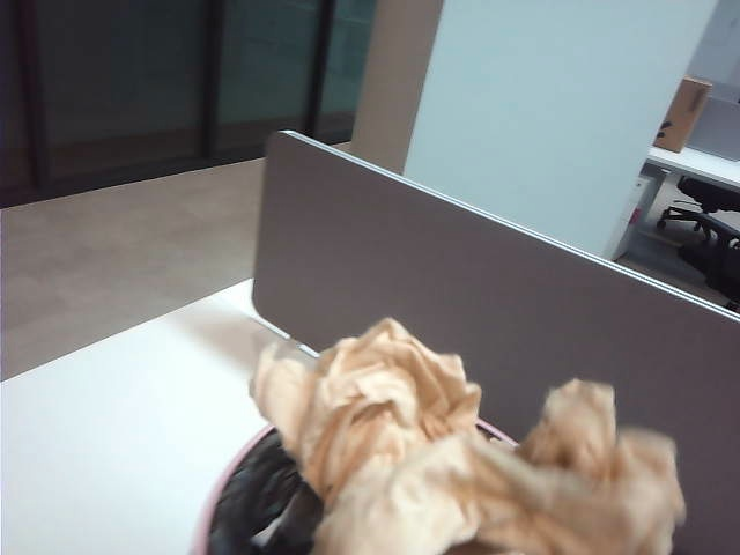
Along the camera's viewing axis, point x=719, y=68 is 387.6 centimeters out.
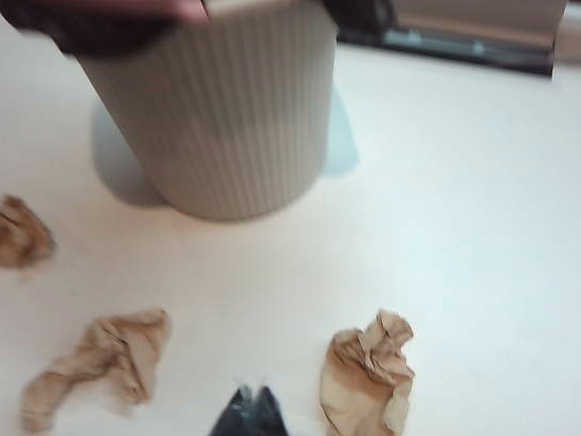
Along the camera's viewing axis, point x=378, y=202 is 47.2 centimeters out.
